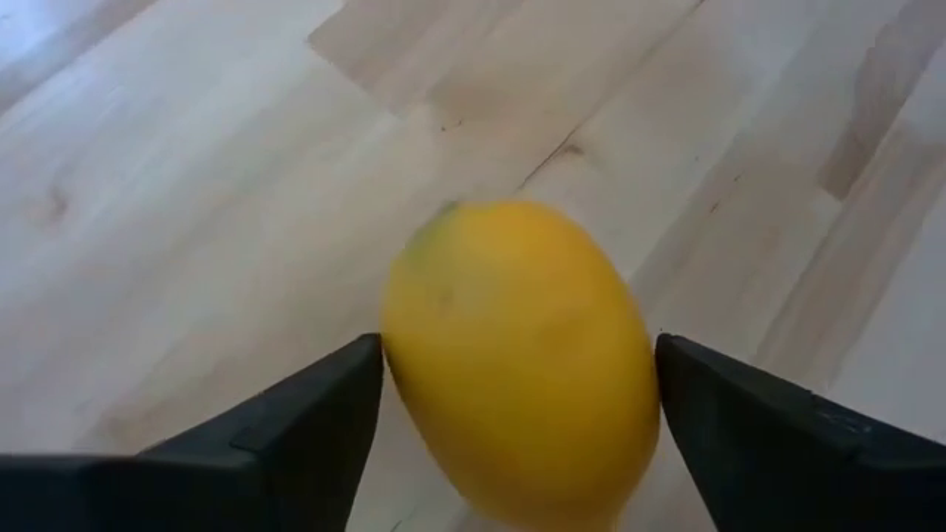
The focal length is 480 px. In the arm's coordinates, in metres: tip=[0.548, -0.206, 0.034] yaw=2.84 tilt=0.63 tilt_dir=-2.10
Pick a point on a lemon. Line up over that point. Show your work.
Lemon: pixel (518, 355)
Going straight down, the gripper lands at: (521, 353)
Gap right in the image: about -0.006 m
Gap up in the image: about -0.002 m
Image right, in the arm's axes = (cos(yaw), sin(yaw)) = (cos(2.84), sin(2.84)) = (-0.955, 0.297)
Image up, in the arm's axes = (-sin(yaw), cos(yaw)) = (-0.297, -0.955)
Move = gap right * image right + gap up * image up = -0.006 * (-0.955, 0.297) + (-0.002) * (-0.297, -0.955) = (0.006, 0.000) m
Target = tip + move = (0.548, -0.206) + (0.006, 0.000) = (0.554, -0.206) m
Distance to move = sqrt(0.006^2 + 0.000^2) = 0.006 m
Lined up already (within 0.02 m)? 0.006 < 0.02, so yes
